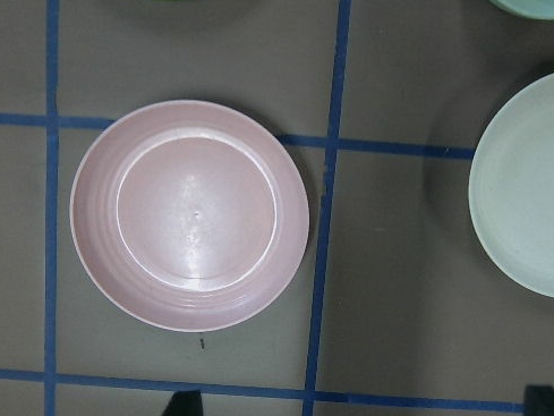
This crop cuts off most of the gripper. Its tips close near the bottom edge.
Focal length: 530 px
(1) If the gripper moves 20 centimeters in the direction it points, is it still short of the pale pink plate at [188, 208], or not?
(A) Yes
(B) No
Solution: (A) Yes
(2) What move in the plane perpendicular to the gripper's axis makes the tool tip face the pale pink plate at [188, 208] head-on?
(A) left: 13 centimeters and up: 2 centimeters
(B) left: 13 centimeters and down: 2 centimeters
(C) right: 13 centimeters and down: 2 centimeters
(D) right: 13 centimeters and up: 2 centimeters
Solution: (A) left: 13 centimeters and up: 2 centimeters
